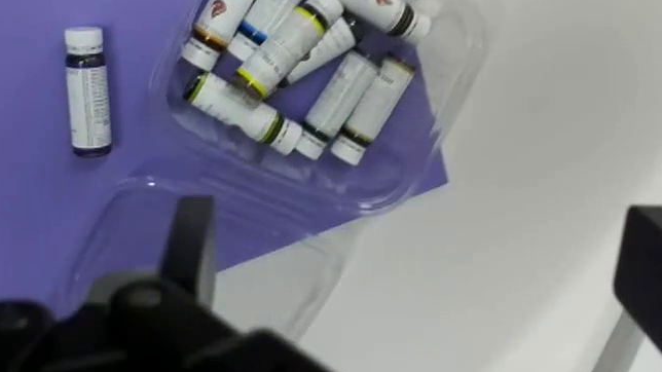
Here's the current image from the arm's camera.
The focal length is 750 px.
The actual distance between the loose bottle at pixel (87,93) and the spot at pixel (221,254) is close to 153 mm.
Relative to the camera, the loose bottle at pixel (87,93) sits at a depth of 438 mm.
From the lens, the spot at pixel (401,293) is about 585 mm away.
The spot at pixel (33,59) appears at a camera distance of 446 mm.
